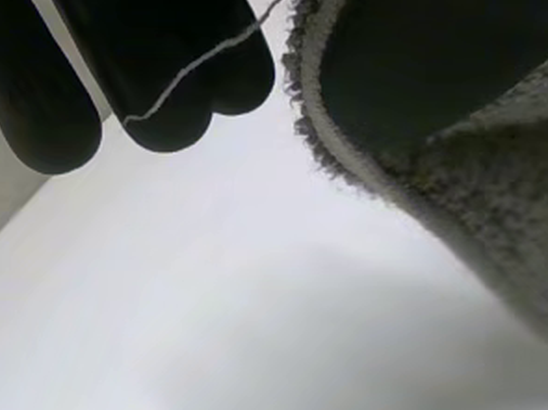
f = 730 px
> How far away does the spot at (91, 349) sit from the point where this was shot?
Roughly 38.2 centimetres.
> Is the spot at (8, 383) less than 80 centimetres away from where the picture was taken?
Yes.
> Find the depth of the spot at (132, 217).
Roughly 46.9 centimetres.
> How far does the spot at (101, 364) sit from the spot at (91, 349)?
Roughly 1.9 centimetres.
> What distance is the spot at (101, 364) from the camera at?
Roughly 36.5 centimetres.
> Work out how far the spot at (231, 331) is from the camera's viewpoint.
Roughly 32.1 centimetres.
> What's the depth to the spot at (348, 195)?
Roughly 33.4 centimetres.
